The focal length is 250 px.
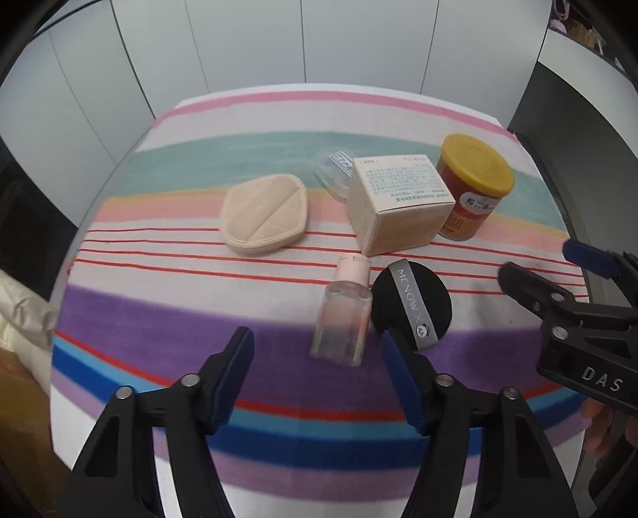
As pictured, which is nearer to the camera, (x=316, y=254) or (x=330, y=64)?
(x=316, y=254)

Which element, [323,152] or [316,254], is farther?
[323,152]

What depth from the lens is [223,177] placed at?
20.2 centimetres

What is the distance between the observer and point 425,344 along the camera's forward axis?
4.88 inches

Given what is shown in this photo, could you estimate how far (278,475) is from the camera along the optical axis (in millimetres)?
105

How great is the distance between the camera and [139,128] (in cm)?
90.4

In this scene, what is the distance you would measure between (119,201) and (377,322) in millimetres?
285

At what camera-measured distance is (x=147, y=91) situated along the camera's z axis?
0.807 meters

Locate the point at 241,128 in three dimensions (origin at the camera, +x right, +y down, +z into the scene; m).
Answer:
(-0.088, -0.162, 0.238)

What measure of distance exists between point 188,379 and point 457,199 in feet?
0.569

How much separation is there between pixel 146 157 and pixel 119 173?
0.047 metres

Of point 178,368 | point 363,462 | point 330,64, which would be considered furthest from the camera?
point 330,64

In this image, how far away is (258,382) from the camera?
130 mm

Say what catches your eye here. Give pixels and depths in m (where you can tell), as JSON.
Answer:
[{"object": "yellow-lidded red can", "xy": [473, 187], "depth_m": 0.122}, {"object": "clear plastic case", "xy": [333, 171]}, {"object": "striped cloth", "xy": [168, 315], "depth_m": 0.148}, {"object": "pink cap", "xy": [353, 269], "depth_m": 0.137}, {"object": "beige diamond-shaped puff", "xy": [265, 213], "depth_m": 0.160}, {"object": "grey band", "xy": [413, 305]}]

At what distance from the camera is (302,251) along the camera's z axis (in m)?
0.167

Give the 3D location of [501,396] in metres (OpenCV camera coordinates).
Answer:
(0.067, 0.046, 0.061)

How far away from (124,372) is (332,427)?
153mm

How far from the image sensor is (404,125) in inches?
9.35
